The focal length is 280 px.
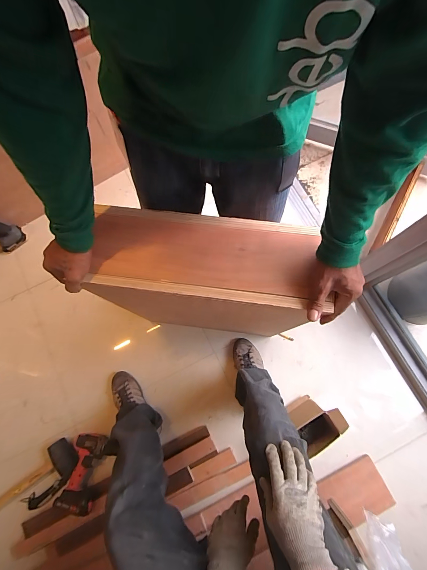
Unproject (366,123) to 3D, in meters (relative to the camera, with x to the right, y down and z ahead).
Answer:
(0.164, -0.172, 0.299)

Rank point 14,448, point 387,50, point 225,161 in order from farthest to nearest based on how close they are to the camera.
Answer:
point 14,448, point 225,161, point 387,50

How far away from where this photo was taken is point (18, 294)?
3.913ft

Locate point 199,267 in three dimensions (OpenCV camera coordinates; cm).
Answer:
(-2.5, -3.2, 52.1)

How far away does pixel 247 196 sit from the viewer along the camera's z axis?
538 millimetres

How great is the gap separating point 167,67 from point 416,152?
0.903 ft

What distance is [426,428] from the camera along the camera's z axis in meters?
0.984

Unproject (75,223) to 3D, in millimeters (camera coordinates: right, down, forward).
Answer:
(-217, -97, 440)

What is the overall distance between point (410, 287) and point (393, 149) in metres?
0.756

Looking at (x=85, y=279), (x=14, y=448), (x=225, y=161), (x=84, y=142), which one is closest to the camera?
(x=84, y=142)

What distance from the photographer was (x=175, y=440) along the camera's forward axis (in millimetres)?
995

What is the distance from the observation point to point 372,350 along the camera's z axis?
109.2 cm

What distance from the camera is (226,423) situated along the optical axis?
1.023 metres

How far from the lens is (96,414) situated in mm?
1028

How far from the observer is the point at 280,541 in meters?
0.469

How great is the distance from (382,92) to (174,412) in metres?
1.052

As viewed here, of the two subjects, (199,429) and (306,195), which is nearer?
(199,429)

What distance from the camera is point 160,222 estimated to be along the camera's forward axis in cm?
55.6

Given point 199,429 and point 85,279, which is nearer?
point 85,279

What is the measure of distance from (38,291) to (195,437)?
88.4 cm

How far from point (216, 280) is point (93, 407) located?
32.82 inches

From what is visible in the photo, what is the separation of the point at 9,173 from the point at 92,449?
3.348 feet

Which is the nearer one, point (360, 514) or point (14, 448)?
point (360, 514)
